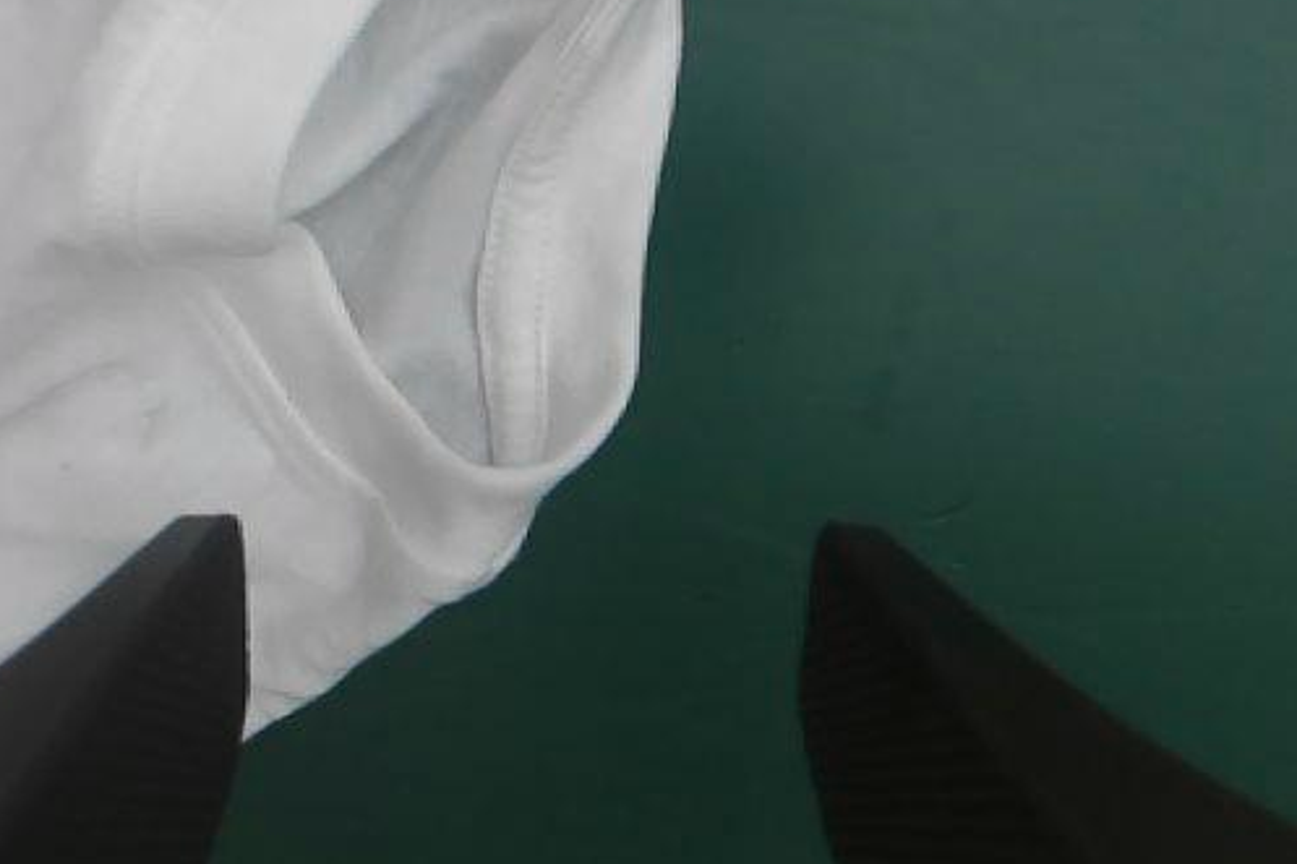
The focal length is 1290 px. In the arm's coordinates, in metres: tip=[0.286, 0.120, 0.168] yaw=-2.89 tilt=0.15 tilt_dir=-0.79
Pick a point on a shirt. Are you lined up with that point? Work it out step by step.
Shirt: at (460, 207)
Spot straight below the gripper: (558, 357)
Offset right in the image ≈ -0.016 m
Offset up in the image ≈ 0.023 m
Image right, in the arm's axes = (cos(yaw), sin(yaw)) = (cos(-2.89), sin(-2.89)) = (-0.969, -0.249)
Image up, in the arm's axes = (-sin(yaw), cos(yaw)) = (0.249, -0.969)
Move = offset right · image right + offset up · image up = -0.016 · (-0.969, -0.249) + 0.023 · (0.249, -0.969) = (0.021, -0.018) m
Target = tip + move = (0.286, 0.120) + (0.021, -0.018) = (0.307, 0.102) m
Distance to move = √(0.021² + (-0.018)²) = 0.028 m
Lined up (within 0.02 m)? 0.028 ≥ 0.02, so no
